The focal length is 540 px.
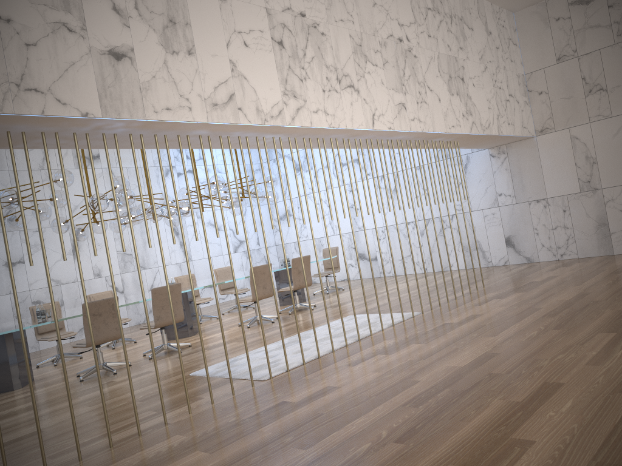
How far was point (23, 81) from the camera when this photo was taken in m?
3.74

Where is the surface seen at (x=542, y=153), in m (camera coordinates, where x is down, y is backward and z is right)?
(-1.58, -10.65, 4.57)

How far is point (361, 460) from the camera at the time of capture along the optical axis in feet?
10.1

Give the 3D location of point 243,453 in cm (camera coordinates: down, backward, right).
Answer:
(144, -352, -44)

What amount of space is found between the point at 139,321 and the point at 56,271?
7.28 ft

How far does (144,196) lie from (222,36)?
28.8ft

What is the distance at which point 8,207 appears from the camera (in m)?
7.17

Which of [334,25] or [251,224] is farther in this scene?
[251,224]

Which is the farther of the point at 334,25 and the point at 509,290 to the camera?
the point at 509,290

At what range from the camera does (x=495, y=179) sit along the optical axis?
11.4 meters

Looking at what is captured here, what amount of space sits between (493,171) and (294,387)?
318 inches

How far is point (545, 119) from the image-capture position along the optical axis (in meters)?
10.5

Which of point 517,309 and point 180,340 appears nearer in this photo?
point 517,309

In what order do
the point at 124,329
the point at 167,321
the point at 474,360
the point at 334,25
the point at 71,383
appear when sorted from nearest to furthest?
1. the point at 474,360
2. the point at 334,25
3. the point at 71,383
4. the point at 167,321
5. the point at 124,329

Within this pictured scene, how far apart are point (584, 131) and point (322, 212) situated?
653cm

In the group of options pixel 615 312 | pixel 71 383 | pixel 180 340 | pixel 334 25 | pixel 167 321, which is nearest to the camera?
pixel 615 312

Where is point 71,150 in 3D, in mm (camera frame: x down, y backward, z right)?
(-1846, -12080, -5360)

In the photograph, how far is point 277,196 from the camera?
10.6m

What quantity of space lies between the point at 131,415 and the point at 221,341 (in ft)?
10.5

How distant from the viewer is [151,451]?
387 cm

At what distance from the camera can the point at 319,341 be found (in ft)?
21.9

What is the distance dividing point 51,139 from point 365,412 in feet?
11.0

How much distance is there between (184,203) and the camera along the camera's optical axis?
918 centimetres
